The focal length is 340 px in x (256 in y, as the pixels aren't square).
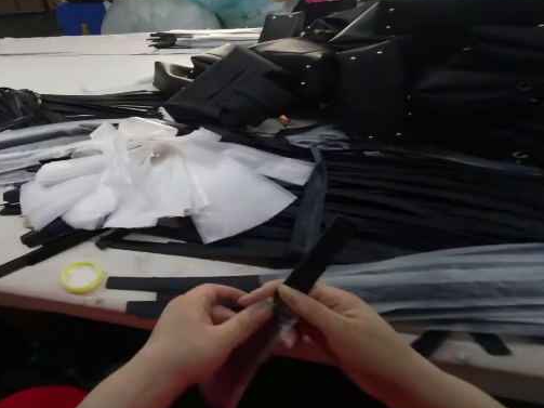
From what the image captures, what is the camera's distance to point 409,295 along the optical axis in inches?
19.96

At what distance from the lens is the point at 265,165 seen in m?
0.63

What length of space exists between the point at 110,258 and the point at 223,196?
0.22 metres

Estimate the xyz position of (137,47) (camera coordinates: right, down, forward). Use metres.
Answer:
(-0.540, -0.901, 1.278)

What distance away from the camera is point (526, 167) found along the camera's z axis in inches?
33.63

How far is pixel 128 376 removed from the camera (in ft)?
0.96

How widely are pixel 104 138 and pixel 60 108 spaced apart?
15.61 inches

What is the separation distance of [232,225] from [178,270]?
0.392 feet

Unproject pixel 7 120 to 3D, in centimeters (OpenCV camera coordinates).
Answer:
(-68.9, -27.9, 72.0)

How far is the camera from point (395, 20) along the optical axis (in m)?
0.75

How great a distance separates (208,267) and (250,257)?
6.4cm

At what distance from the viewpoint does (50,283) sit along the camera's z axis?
0.46 m

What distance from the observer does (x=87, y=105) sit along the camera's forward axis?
827 millimetres

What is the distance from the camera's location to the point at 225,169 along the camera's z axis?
600 mm

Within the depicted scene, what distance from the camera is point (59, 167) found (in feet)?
1.81

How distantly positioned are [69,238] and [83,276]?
94mm

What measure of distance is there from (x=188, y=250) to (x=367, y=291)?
0.23 m

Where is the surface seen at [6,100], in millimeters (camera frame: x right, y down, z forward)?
(-731, -374, 749)
